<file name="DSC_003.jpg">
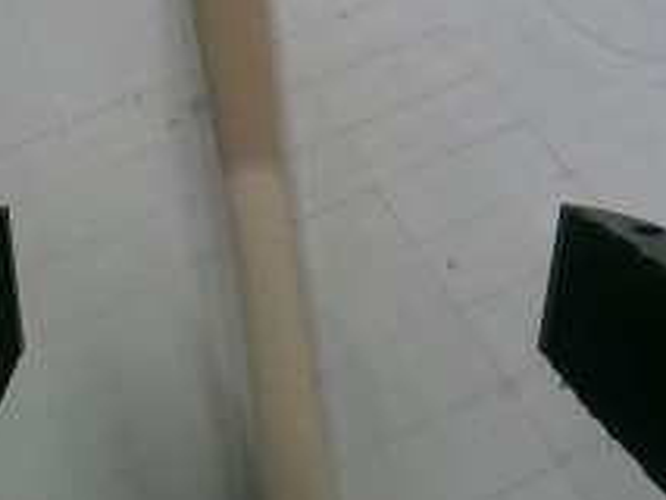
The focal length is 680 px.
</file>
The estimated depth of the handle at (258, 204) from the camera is 17 centimetres.
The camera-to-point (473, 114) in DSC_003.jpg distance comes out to 20 centimetres.
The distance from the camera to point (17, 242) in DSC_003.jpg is 17 centimetres.
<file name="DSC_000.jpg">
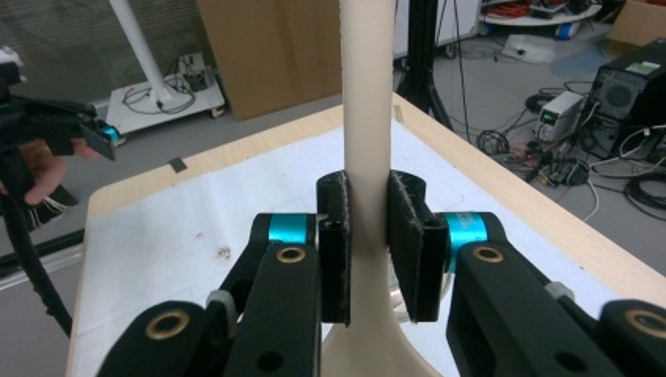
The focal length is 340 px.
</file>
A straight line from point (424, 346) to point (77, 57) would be 257 centimetres long.
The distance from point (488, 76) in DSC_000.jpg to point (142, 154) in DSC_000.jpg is 203 centimetres.
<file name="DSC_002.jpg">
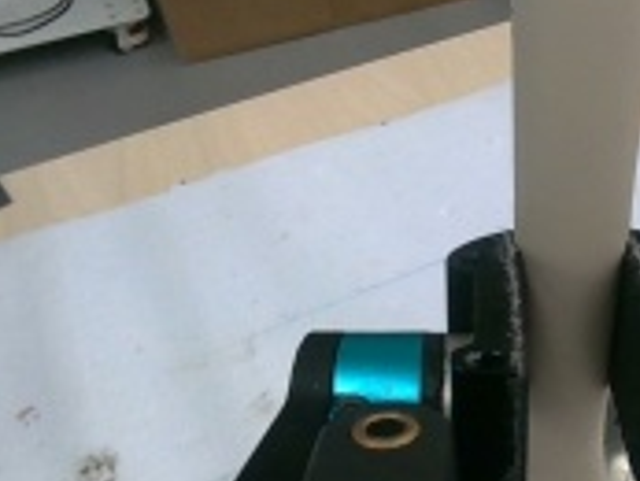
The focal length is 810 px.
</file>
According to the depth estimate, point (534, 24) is 8 centimetres from the camera.
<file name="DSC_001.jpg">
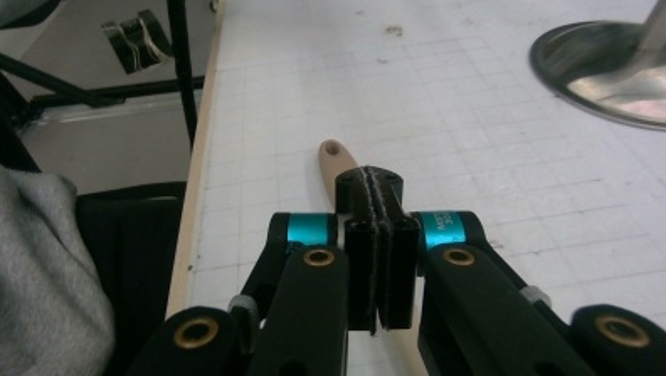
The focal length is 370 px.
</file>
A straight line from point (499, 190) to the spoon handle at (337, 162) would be 10 centimetres long.
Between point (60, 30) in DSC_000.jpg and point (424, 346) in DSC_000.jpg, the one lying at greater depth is point (60, 30) in DSC_000.jpg.
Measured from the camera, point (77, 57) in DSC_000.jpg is 206 centimetres away.
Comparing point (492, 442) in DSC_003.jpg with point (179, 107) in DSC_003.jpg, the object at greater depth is point (179, 107) in DSC_003.jpg.
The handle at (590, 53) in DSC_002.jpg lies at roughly 8 centimetres from the camera.
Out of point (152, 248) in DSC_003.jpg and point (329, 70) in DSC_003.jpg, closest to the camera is point (152, 248) in DSC_003.jpg.
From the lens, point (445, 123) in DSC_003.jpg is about 20 centimetres away.
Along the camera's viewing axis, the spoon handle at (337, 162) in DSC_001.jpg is 22 centimetres out.
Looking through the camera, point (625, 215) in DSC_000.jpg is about 120 centimetres away.
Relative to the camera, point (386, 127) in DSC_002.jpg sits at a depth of 51 centimetres.
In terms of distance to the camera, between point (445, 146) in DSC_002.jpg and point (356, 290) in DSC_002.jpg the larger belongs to point (445, 146) in DSC_002.jpg.
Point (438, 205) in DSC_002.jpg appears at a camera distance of 45 centimetres.
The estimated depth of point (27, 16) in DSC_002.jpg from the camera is 196 centimetres.
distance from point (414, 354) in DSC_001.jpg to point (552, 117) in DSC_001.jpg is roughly 19 centimetres
